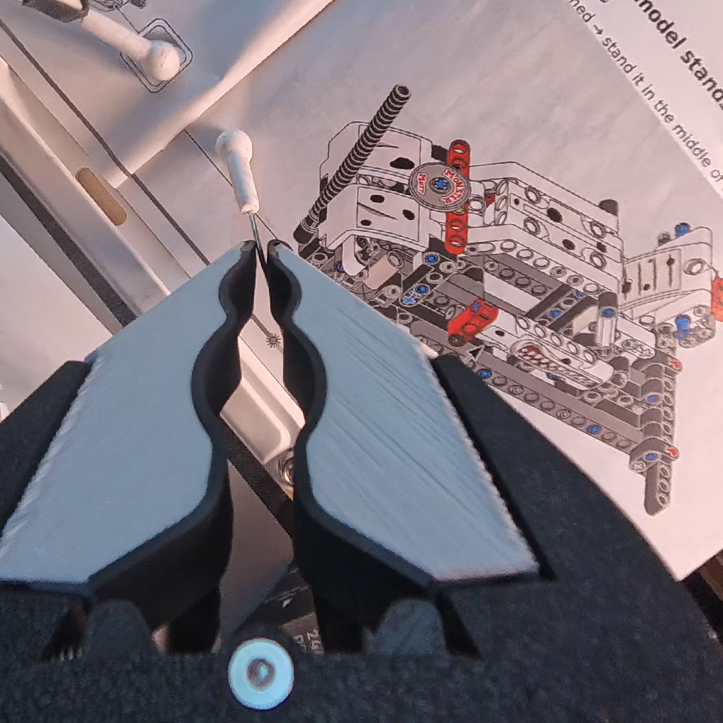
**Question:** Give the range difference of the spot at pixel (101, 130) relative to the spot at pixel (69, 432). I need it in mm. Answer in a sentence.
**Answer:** From the viewpoint, the spot at pixel (101, 130) is farther than the spot at pixel (69, 432) by approximately 69 mm.

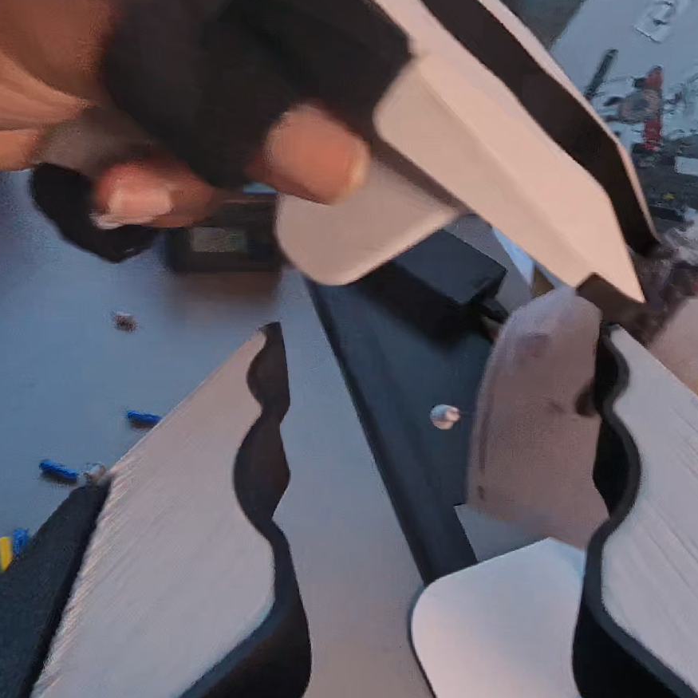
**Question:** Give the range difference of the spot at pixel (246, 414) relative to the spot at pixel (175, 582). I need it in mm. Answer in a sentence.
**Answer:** From the viewpoint, the spot at pixel (246, 414) is farther than the spot at pixel (175, 582) by approximately 29 mm.

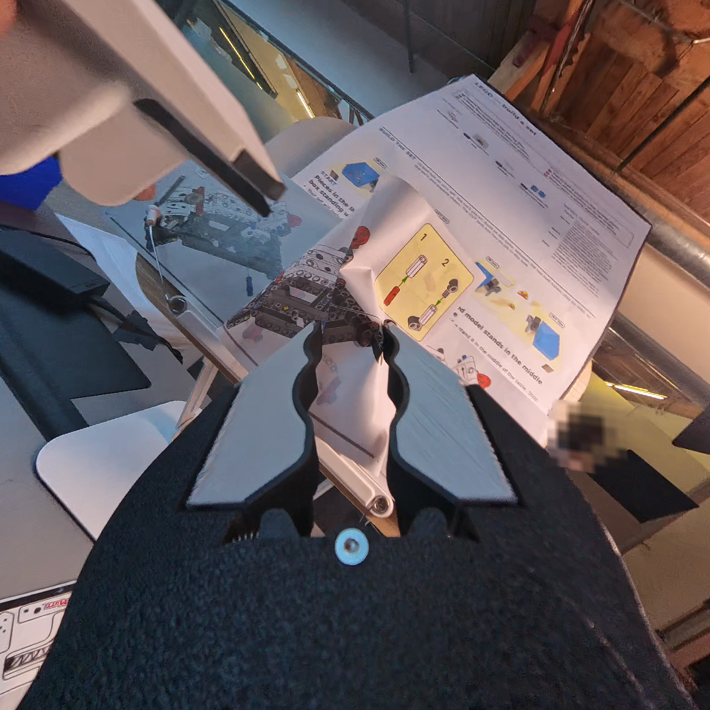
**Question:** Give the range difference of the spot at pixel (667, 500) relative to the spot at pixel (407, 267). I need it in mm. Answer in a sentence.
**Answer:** From the viewpoint, the spot at pixel (667, 500) is farther than the spot at pixel (407, 267) by approximately 959 mm.

